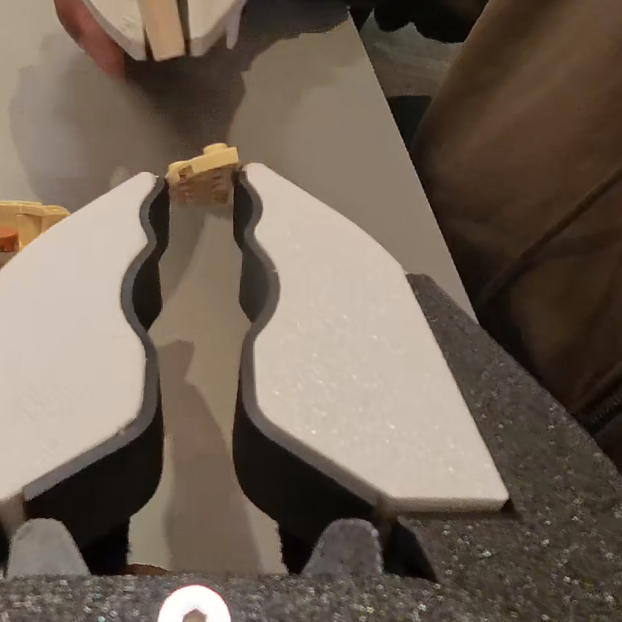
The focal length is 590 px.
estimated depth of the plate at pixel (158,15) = 122 mm
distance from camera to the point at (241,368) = 81 mm
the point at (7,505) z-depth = 62 mm
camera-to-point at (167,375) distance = 199 mm
